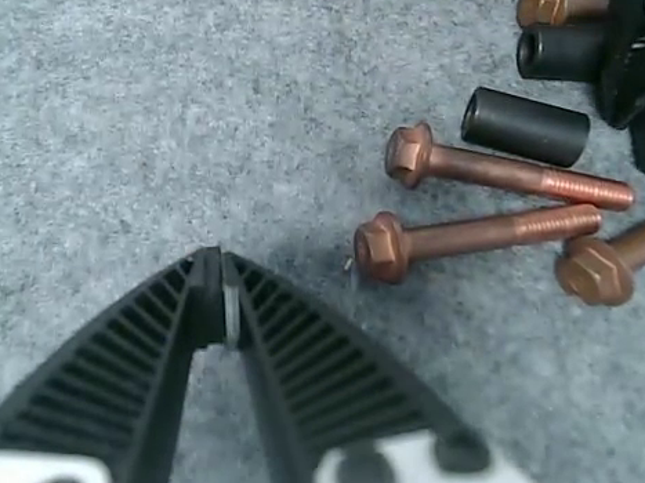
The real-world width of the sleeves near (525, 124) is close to 1.8 centimeters.
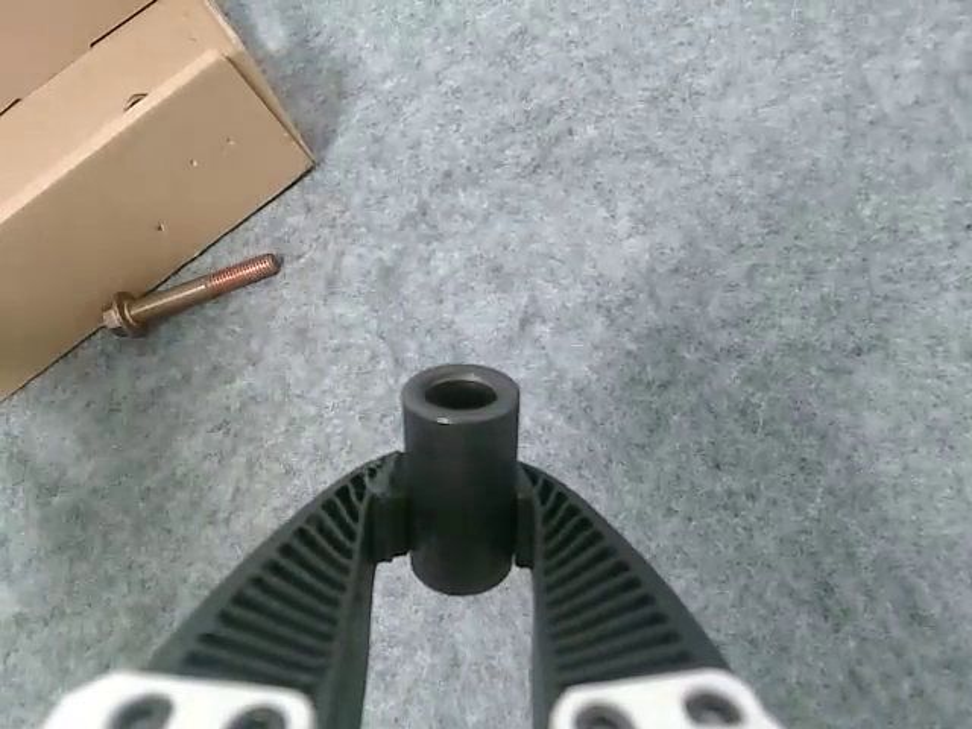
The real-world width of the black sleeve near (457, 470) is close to 1.9 centimeters.
